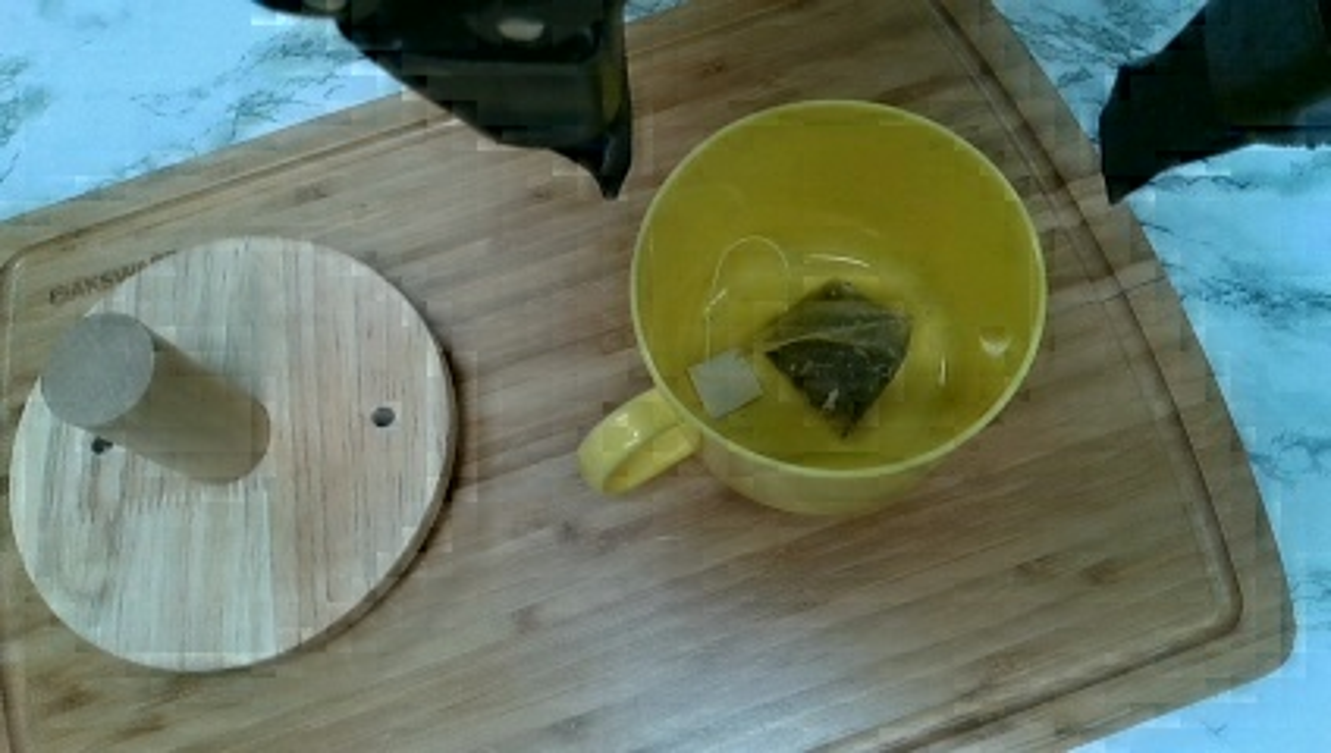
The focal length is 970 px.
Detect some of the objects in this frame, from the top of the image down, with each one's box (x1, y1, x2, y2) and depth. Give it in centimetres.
wooden cutting board: [0, 0, 1293, 753]; 30.6 cm
yellow mug: [578, 100, 1048, 515]; 31.1 cm
round wooden lid: [13, 238, 455, 671]; 29.8 cm
tea bag: [757, 279, 910, 436]; 32.0 cm

